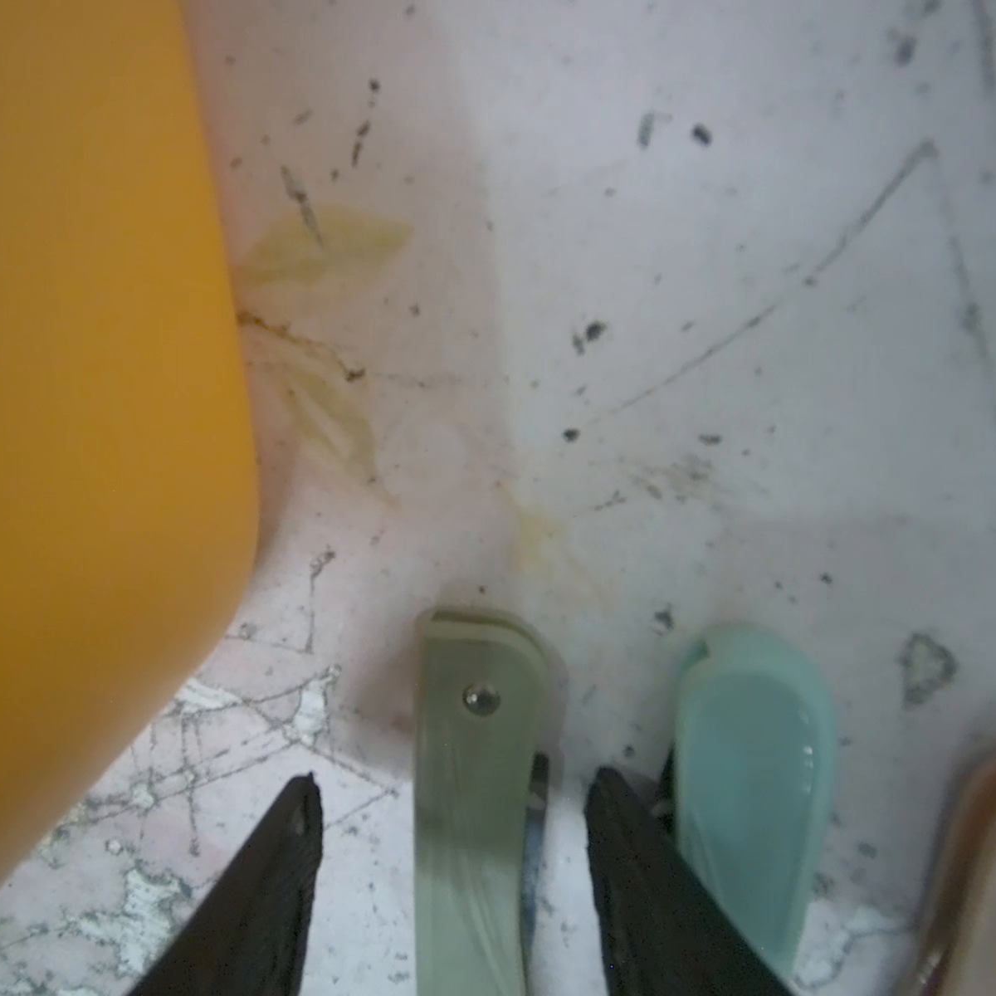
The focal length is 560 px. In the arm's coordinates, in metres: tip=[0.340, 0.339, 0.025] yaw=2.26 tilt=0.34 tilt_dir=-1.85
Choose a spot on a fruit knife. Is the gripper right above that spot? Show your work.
Fruit knife: pixel (472, 820)
Where the gripper would land: (450, 807)
Error right in the image ≈ 0.004 m
Error up in the image ≈ -0.001 m
Image right, in the arm's axes = (cos(yaw), sin(yaw)) = (cos(2.26), sin(2.26)) = (-0.636, 0.772)
Image up, in the arm's axes = (-sin(yaw), cos(yaw)) = (-0.772, -0.636)
Move = error right * image right + error up * image up = 0.004 * (-0.636, 0.772) + (-0.001) * (-0.772, -0.636) = (-0.002, 0.004) m
Target = tip + move = (0.340, 0.339) + (-0.002, 0.004) = (0.338, 0.343) m
Length of the move = sqrt((-0.002)^2 + 0.004^2) = 0.004 m
Lined up (within 0.02 m)? 0.004 < 0.02, so yes
